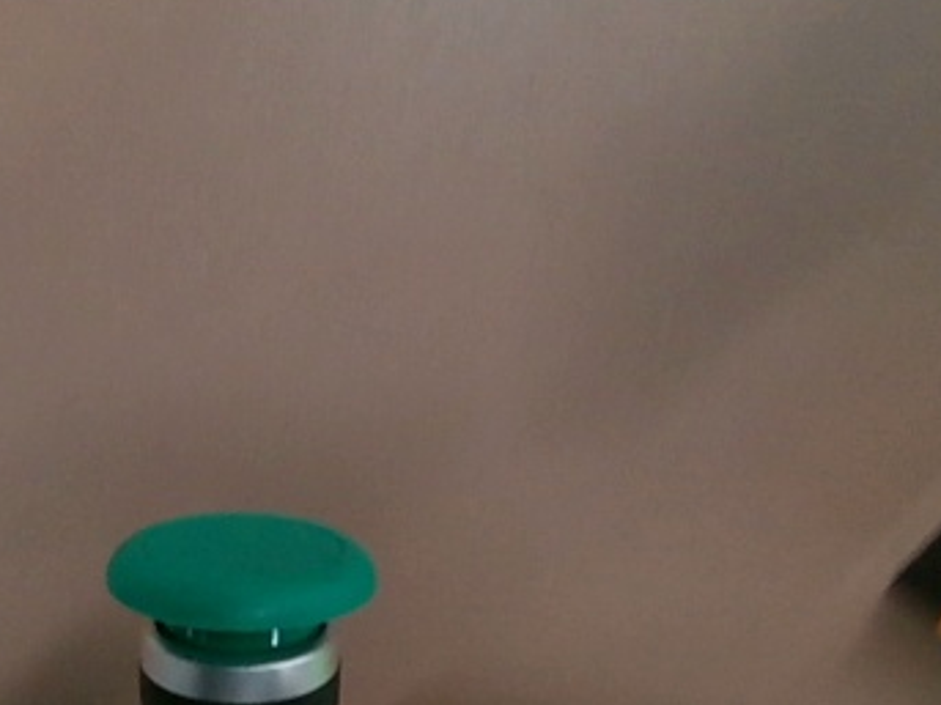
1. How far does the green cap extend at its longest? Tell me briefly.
Roughly 0.038 meters at its longest.
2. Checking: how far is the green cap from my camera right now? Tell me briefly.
Its depth is about 0.147 meters.
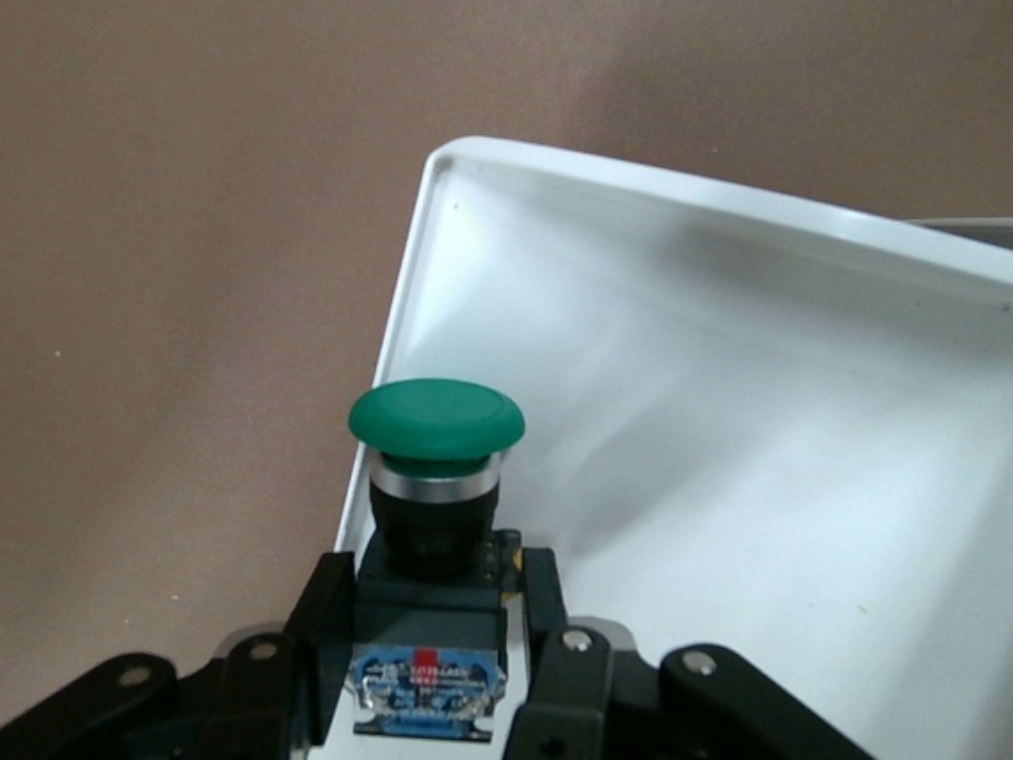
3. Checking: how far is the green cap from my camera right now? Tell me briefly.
Its depth is about 0.147 meters.
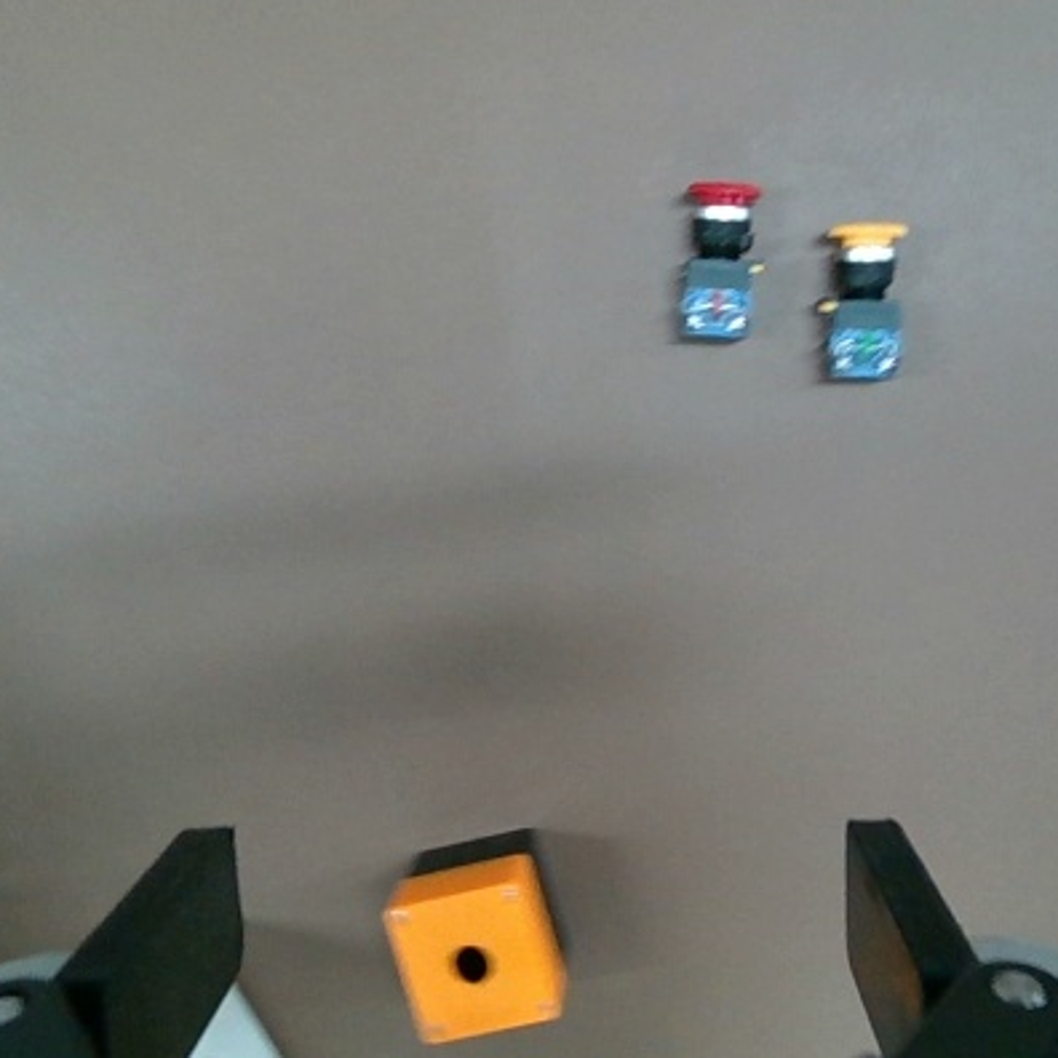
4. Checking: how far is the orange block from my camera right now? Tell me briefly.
Its depth is about 0.528 meters.
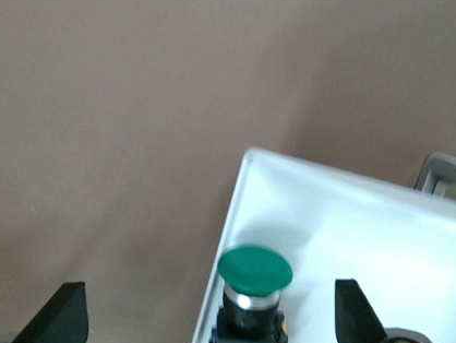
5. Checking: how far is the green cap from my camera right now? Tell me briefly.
Its depth is about 0.213 meters.
